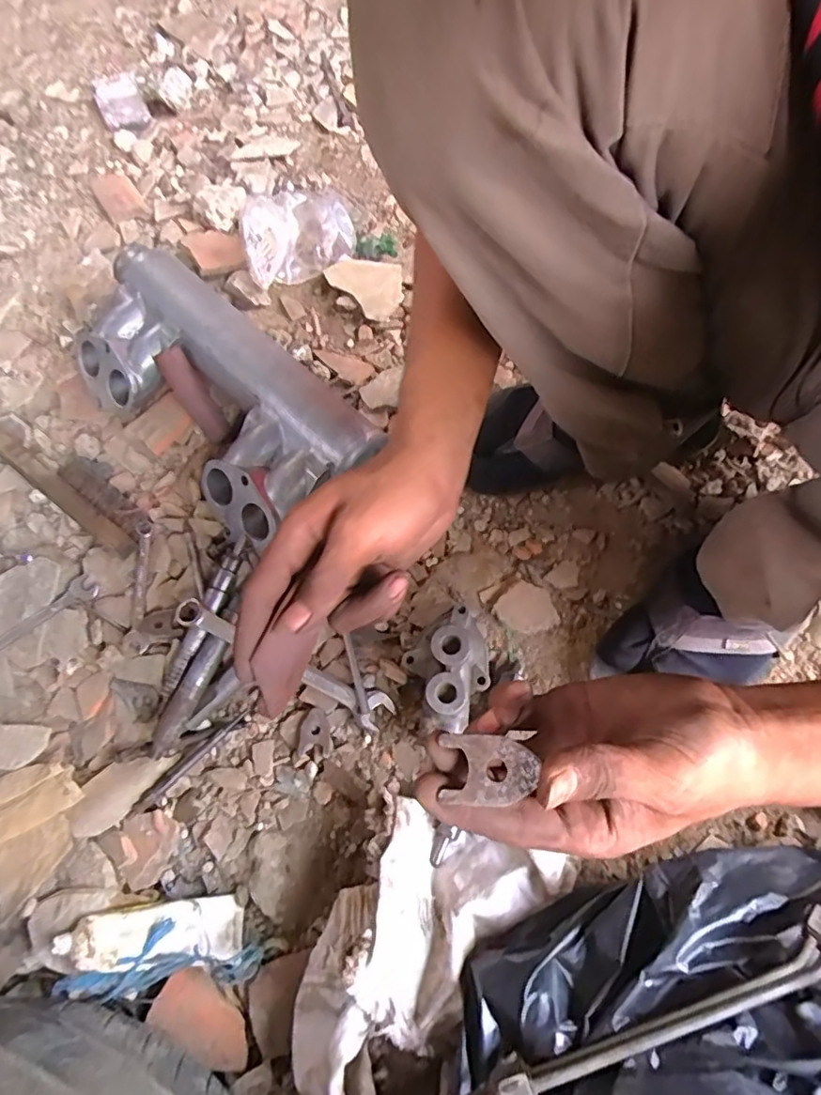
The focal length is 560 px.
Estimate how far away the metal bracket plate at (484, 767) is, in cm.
21.5
